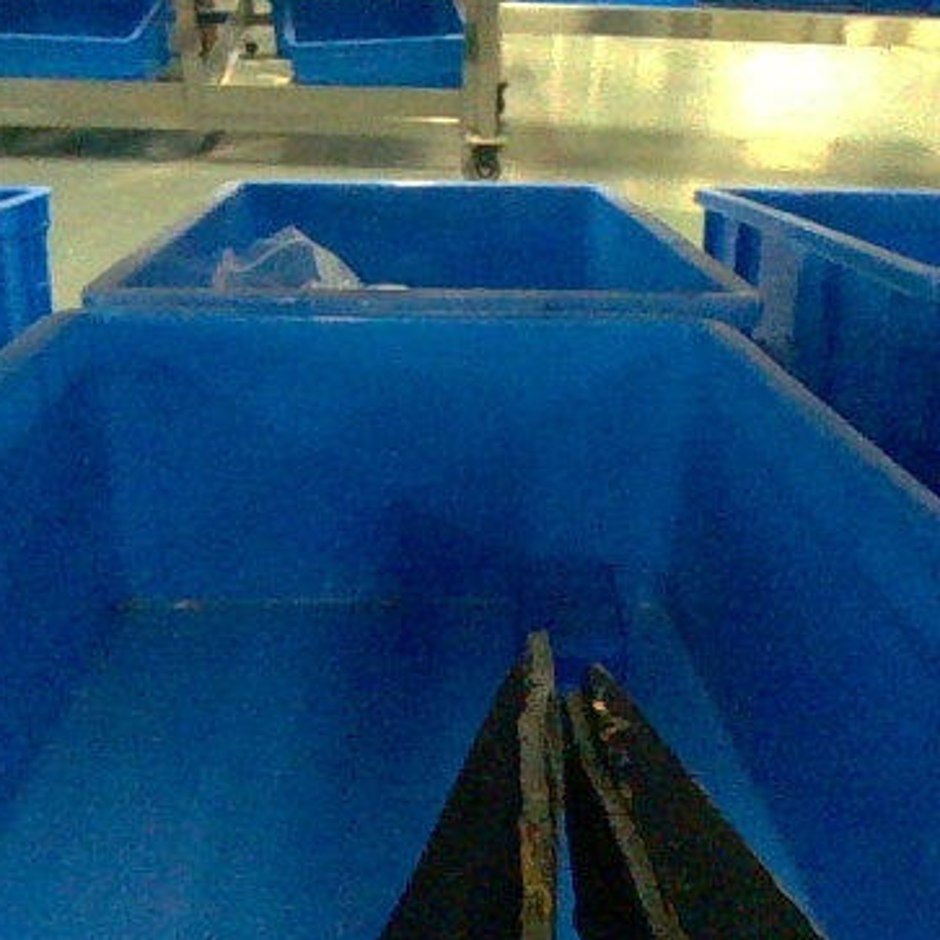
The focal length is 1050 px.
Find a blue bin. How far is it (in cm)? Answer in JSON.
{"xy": [625, 260], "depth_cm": 80.9}
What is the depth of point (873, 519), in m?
0.321
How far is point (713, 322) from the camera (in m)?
0.501
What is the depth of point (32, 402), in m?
0.425
